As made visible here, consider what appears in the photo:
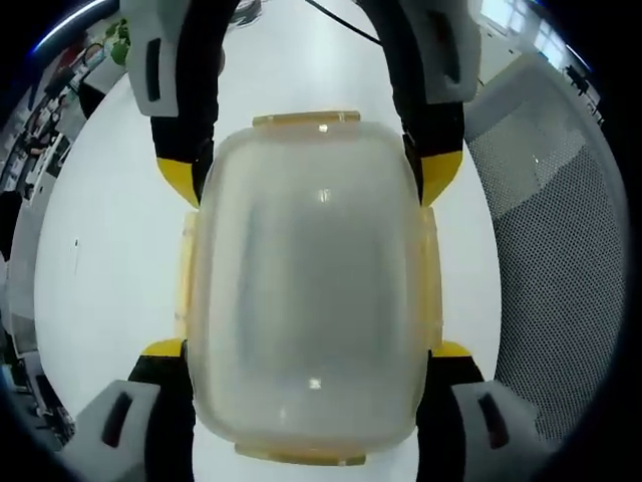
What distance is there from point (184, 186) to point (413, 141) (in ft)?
0.35

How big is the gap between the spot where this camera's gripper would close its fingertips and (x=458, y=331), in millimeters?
119

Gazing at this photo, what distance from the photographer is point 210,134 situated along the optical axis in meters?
0.07

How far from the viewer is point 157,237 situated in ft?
0.56

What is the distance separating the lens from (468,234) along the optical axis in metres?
0.15

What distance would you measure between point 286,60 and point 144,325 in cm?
40.0

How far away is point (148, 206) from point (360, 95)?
0.28 meters

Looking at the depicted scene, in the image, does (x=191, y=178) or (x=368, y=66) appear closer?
(x=191, y=178)

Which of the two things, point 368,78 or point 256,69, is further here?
point 256,69

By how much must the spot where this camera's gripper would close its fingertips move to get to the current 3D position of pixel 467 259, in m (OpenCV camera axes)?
(0.131, -0.036, 0.022)

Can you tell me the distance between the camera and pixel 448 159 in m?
0.07

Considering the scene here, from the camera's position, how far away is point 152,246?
0.555 ft

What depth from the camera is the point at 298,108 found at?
201 mm

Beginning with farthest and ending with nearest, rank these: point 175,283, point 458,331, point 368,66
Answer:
point 368,66 > point 175,283 > point 458,331

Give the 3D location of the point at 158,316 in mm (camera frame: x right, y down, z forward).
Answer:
(-147, 69, 150)

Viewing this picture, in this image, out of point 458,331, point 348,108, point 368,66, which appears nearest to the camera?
point 458,331

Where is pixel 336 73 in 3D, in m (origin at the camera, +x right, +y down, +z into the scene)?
(0.028, -0.228, 0.220)

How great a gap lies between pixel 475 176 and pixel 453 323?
14.9cm

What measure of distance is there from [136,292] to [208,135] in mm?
191

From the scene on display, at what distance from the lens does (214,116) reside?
0.07 m

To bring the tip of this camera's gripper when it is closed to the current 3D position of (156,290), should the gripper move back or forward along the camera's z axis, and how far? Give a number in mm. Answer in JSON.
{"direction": "forward", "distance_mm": 32}

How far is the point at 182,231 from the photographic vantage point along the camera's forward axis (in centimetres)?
17.0

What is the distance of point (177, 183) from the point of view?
0.09m

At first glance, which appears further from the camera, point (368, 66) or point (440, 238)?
point (368, 66)

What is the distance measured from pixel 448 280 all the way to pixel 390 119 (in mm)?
168

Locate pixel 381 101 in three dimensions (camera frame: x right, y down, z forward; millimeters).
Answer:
(76, -163, 199)

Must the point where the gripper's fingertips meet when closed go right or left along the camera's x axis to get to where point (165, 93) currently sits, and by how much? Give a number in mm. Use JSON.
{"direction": "left", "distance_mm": 50}
